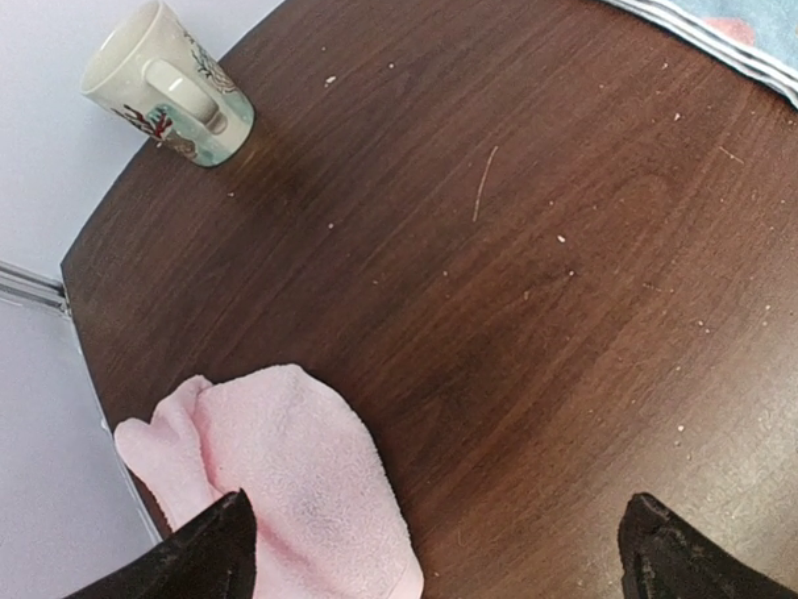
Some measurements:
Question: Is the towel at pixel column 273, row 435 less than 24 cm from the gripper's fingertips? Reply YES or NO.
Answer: YES.

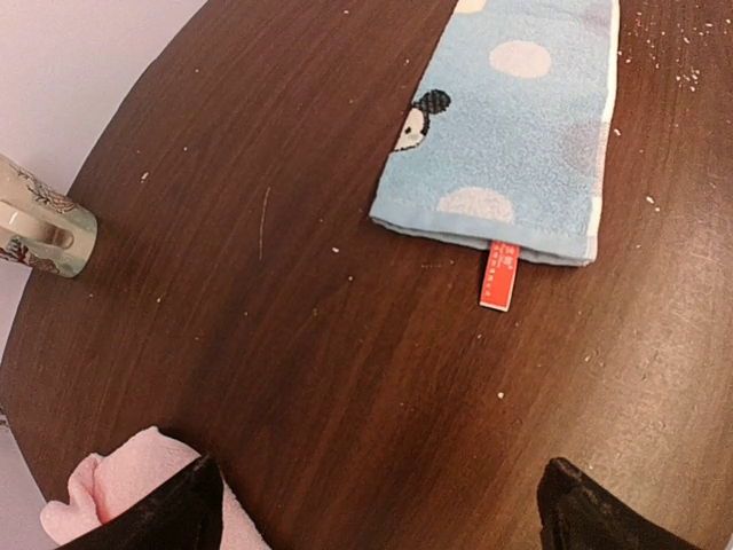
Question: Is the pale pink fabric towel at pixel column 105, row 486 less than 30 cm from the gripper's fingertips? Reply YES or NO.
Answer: YES.

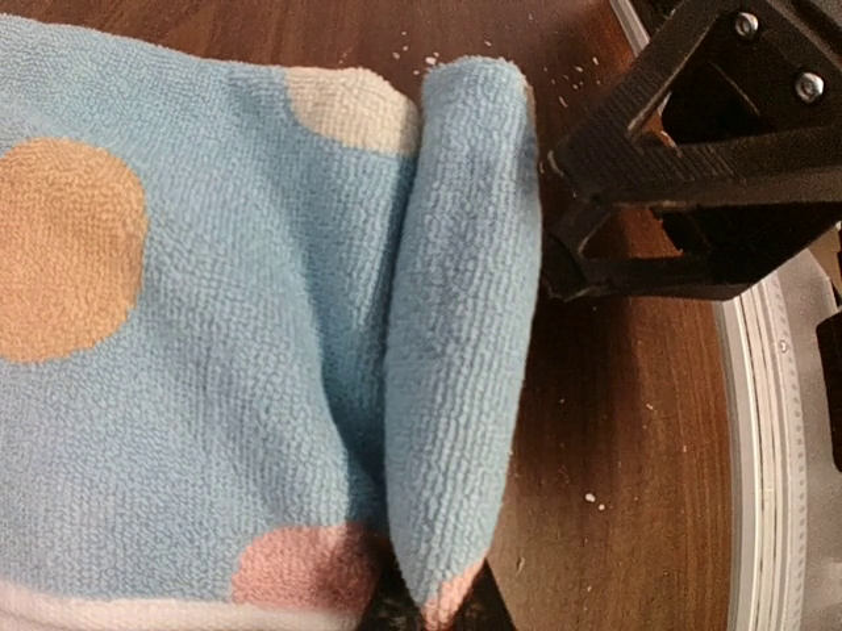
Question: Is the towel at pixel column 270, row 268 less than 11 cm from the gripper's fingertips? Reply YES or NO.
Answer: YES.

